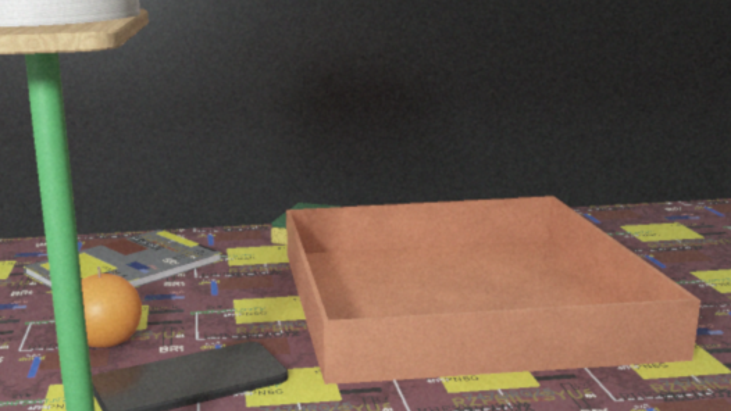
Input: Find the distance between the bin seen at (471, 277) and the camera.
1. 145 cm 2. 96 cm 3. 63 cm 4. 219 cm
Output: 2
Input: is the phone seen at (186, 381) closer than 40 cm to the camera
1. Yes 2. No
Output: 2
Input: How far is the spot at pixel (82, 345) away from the phone seen at (186, 381)?
1. 12 cm 2. 6 cm 3. 23 cm 4. 45 cm
Output: 3
Input: What distance separates the book seen at (136, 258) from the bin seen at (471, 277)?
1. 136 cm 2. 88 cm 3. 37 cm 4. 57 cm
Output: 3
Input: How far does the spot at pixel (82, 345) lie from the point of view of this shot?
1. 75 cm 2. 176 cm 3. 115 cm 4. 49 cm
Output: 4
Input: Checking: how far is the book seen at (136, 258) from my camera right now?
1. 37 cm 2. 161 cm 3. 60 cm 4. 99 cm
Output: 4
Input: What's the camera's distance to the spot at pixel (300, 224)?
1. 169 cm 2. 102 cm
Output: 2
Input: Depth reading at the spot at pixel (99, 350)?
1. 78 cm 2. 43 cm
Output: 1
